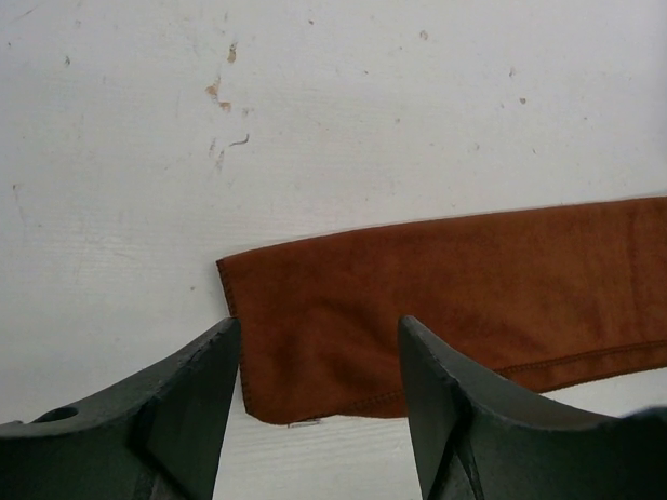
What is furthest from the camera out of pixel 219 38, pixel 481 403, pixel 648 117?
pixel 648 117

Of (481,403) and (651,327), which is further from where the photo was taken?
(651,327)

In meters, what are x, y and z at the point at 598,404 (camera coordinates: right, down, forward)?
(0.236, 0.138, 0.365)

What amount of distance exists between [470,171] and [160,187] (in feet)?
0.803

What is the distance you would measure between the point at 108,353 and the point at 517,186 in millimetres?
343

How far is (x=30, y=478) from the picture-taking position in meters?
0.050

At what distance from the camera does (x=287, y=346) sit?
28.9 cm

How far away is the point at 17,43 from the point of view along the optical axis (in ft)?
0.902

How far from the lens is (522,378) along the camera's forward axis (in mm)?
341

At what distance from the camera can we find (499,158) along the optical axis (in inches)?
14.35

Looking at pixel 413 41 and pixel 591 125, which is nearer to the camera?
pixel 413 41

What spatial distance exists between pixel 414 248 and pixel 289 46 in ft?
0.601

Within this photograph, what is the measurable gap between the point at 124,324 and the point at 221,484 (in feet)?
0.404

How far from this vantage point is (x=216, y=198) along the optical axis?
29.7 cm

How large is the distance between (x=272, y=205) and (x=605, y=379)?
332 mm

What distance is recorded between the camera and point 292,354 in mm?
289

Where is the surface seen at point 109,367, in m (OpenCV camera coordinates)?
(-0.142, 0.075, 0.268)

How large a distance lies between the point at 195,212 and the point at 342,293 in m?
0.118

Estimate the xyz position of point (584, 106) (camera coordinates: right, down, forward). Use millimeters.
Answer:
(242, -139, 398)

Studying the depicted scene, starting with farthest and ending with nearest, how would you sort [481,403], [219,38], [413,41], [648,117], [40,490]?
1. [648,117]
2. [413,41]
3. [219,38]
4. [481,403]
5. [40,490]

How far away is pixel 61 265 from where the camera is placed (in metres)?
0.267

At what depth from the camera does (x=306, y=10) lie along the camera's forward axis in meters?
0.331

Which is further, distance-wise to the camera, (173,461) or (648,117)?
(648,117)
